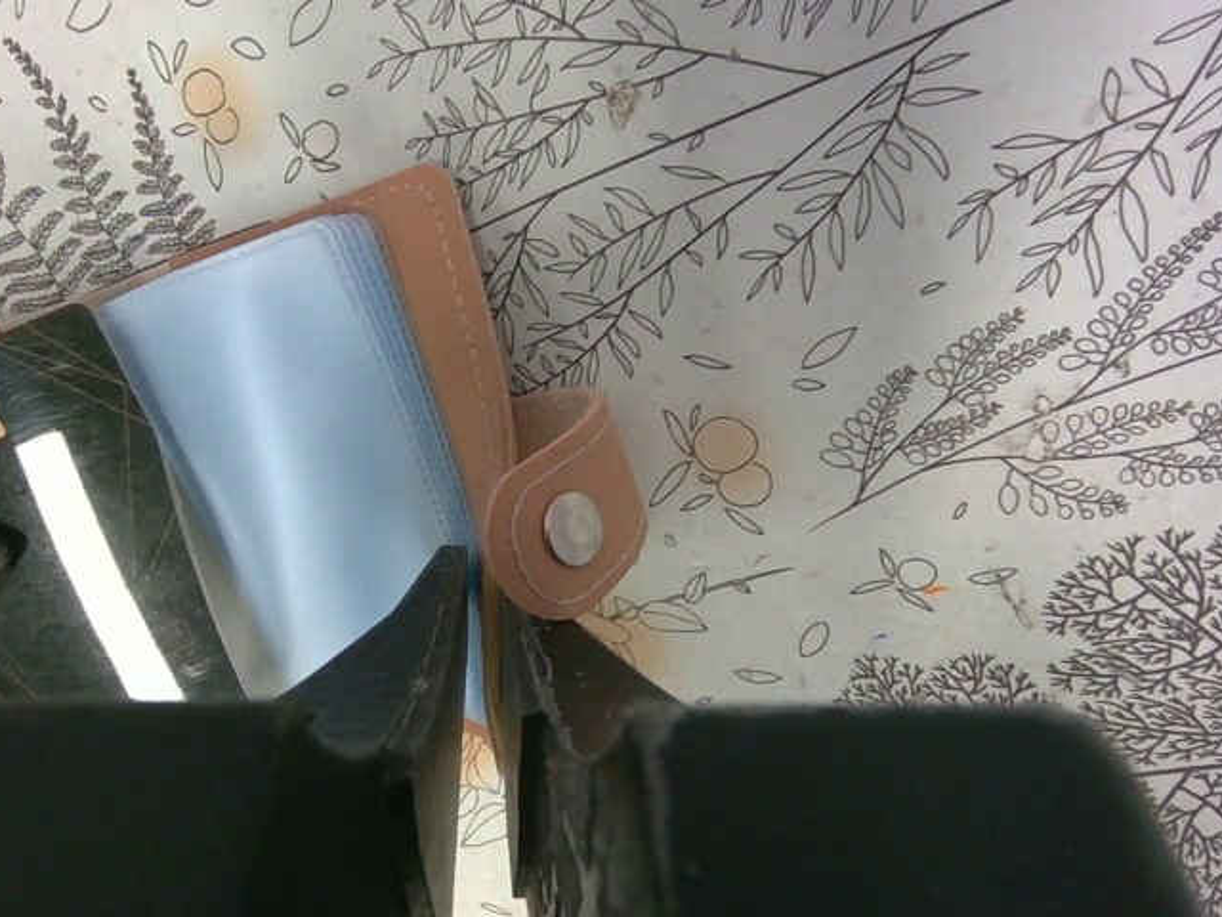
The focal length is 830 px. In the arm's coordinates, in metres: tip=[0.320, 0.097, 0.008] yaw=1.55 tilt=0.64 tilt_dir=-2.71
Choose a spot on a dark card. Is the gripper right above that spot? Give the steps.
Dark card: at (6, 438)
Going straight down, the gripper lands at: (484, 569)
Offset right in the picture: about -0.087 m
Offset up in the picture: about 0.023 m
Picture right, in the arm's axes = (cos(yaw), sin(yaw)) = (cos(1.55), sin(1.55)) = (0.021, 1.000)
Picture up, in the arm's axes = (-sin(yaw), cos(yaw)) = (-1.000, 0.021)
Move = offset right * picture right + offset up * picture up = -0.087 * (0.021, 1.000) + 0.023 * (-1.000, 0.021) = (-0.025, -0.087) m
New position = tip + move = (0.320, 0.097) + (-0.025, -0.087) = (0.295, 0.010) m
Distance to move = sqrt((-0.025)^2 + (-0.087)^2) = 0.091 m
Lined up (within 0.02 m)? 0.091 >= 0.02, so no
